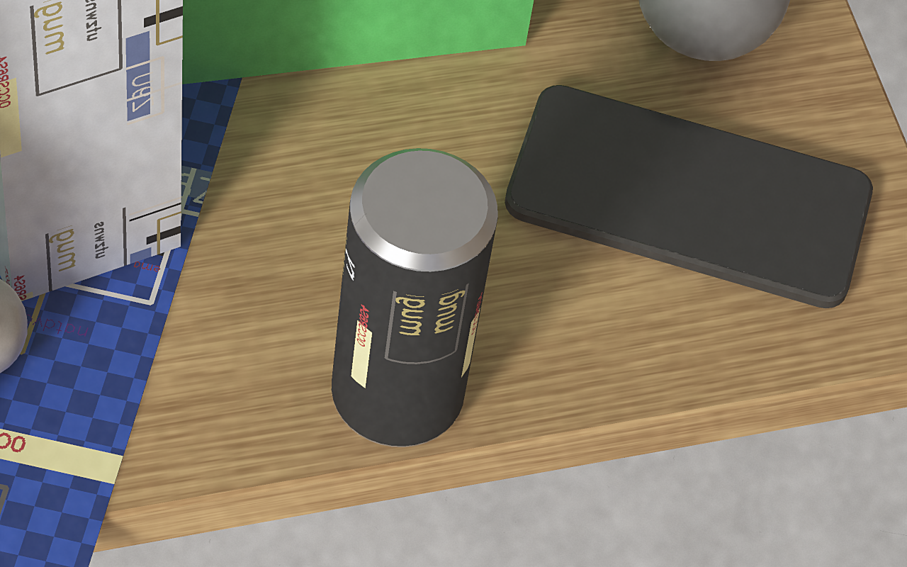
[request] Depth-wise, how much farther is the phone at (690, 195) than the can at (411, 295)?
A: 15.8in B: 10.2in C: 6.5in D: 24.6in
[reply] C
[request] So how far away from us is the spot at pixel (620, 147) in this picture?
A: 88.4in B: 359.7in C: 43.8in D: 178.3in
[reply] C
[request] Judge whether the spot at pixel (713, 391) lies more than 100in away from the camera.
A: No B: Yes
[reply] A
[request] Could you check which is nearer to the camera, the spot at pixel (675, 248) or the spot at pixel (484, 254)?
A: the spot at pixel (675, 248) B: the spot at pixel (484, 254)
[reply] B
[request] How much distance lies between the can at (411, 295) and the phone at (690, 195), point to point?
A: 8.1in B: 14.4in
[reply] A
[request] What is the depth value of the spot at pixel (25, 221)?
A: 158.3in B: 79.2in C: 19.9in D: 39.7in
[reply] D
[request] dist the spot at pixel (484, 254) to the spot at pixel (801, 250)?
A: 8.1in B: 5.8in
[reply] A
